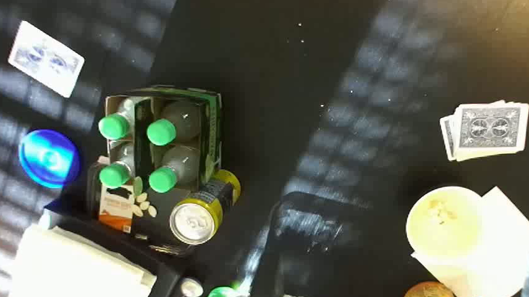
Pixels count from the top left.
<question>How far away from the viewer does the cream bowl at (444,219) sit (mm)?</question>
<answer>671 millimeters</answer>
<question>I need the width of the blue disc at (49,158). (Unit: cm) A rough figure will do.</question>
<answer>9 centimeters</answer>
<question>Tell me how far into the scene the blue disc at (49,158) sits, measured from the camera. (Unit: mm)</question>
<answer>677 millimeters</answer>
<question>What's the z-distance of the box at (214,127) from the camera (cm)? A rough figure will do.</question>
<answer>61 centimeters</answer>
